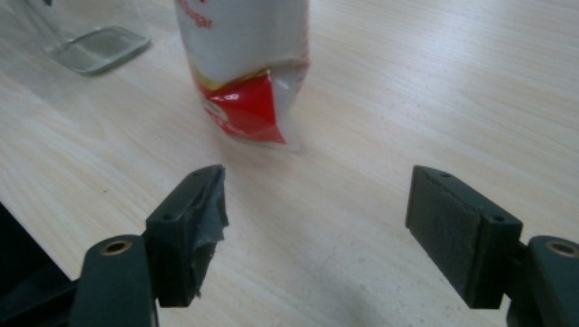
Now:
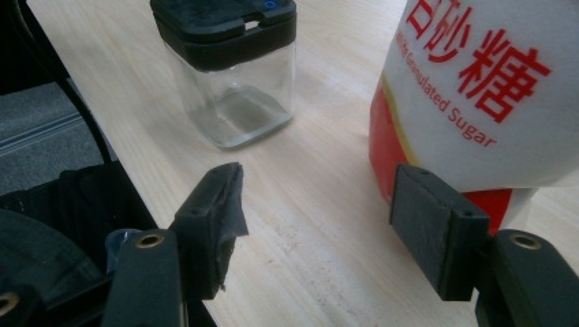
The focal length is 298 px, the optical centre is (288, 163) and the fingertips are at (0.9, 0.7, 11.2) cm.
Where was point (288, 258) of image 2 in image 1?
[123, 185]
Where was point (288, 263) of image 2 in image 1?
[123, 189]
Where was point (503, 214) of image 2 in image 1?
[273, 109]
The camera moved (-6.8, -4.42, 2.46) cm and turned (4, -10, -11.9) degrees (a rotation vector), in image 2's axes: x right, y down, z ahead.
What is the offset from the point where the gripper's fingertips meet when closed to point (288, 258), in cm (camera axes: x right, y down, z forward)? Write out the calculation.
Match in image 1: (123, 185)
Lens distortion: small
With the camera's turn undone = (123, 185) rotated by (-4, 10, 11.9) degrees = (182, 176)
Disparity in x = 182 - 288 = -106 px
Pixels from centre = 182 - 288 = -106 px
Depth = (focal length × move right - pixels from centre × move ahead) / disparity = (298 × (-6.8) - (-106) × 2.46) / (-106) = (-2026.4 - (-260.76)) / (-106) = -1765.64 / (-106) = 16.7 cm
Right of the camera = (x - centre x) × depth / focal length = (288 - 288) × 16.7 / 298 = 0.0 cm
Down from the camera = (y - centre y) × depth / focal length = (258 - 163) × 16.7 / 298 = 5.3 cm
Offset = (right, down, depth) - fingertips = (0.0, 5.3, 16.7) - (0.9, 0.7, 11.2) = (-0.9, 4.6, 5.5) cm
Between the fingers? no
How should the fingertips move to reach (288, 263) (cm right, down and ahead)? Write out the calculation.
Match in image 1: (123, 189)
Lens distortion: small
With the camera's turn undone = (123, 189) rotated by (-4, 10, 11.9) degrees = (181, 180)
Disparity in x = 181 - 288 = -107 px
Pixels from centre = 181 - 288 = -107 px
Depth = (focal length × move right - pixels from centre × move ahead) / disparity = (298 × (-6.8) - (-107) × 2.46) / (-107) = (-2026.4 - (-263.22)) / (-107) = -1763.18 / (-107) = 16.5 cm
Right of the camera = (x - centre x) × depth / focal length = (288 - 288) × 16.5 / 298 = 0.0 cm
Down from the camera = (y - centre y) × depth / focal length = (263 - 163) × 16.5 / 298 = 5.5 cm
Offset = (right, down, depth) - fingertips = (0.0, 5.5, 16.5) - (0.9, 0.7, 11.2) = (-0.9, 4.8, 5.3) cm
Between the fingers? no
